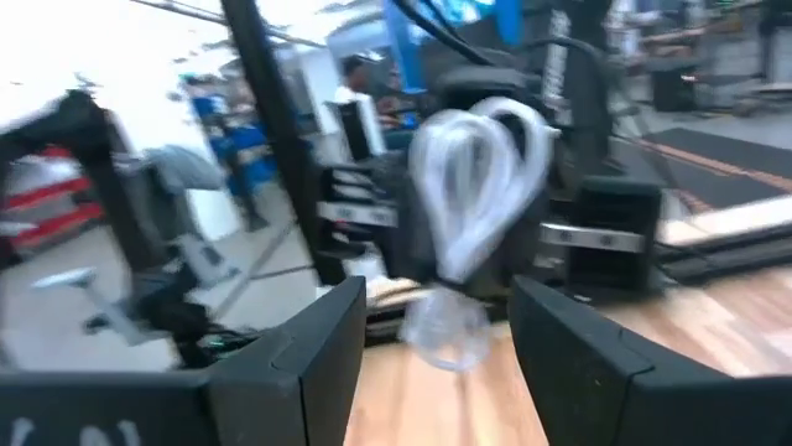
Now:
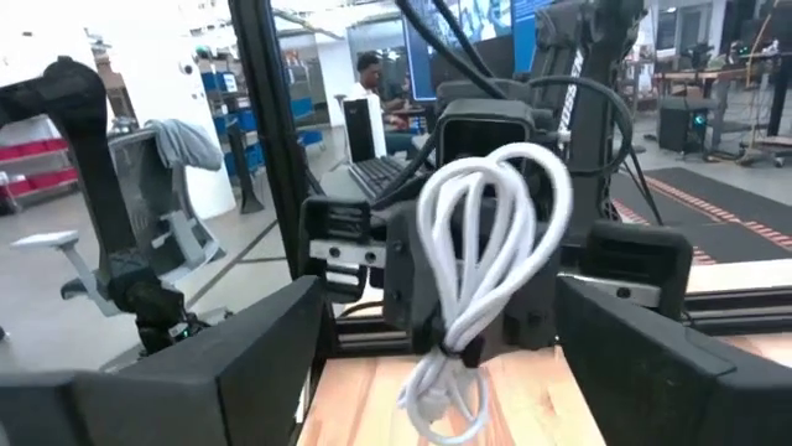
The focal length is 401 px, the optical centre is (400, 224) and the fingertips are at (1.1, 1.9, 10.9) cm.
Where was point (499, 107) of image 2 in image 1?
[489, 74]
